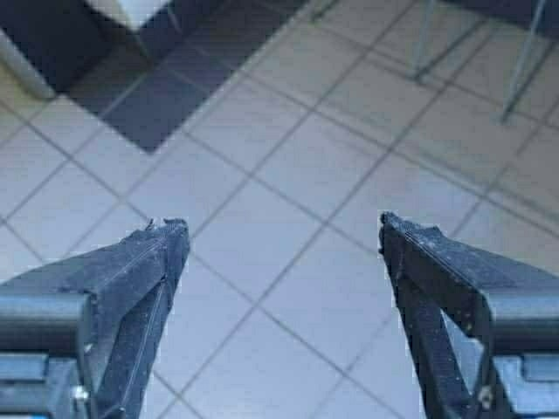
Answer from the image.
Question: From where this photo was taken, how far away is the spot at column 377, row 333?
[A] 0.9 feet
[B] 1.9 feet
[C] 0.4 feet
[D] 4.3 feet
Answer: D

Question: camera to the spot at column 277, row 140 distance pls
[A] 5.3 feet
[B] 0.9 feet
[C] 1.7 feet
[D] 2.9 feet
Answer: A

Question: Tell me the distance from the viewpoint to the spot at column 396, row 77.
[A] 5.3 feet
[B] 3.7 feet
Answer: A

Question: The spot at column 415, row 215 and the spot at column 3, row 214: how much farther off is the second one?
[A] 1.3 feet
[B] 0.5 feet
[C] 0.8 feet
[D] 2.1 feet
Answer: C

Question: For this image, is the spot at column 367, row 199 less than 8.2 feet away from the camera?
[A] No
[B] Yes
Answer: B

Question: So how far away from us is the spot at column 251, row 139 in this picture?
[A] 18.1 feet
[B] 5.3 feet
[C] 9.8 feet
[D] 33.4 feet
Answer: B

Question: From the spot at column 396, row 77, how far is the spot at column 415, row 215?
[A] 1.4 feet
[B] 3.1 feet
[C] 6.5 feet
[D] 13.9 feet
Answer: A

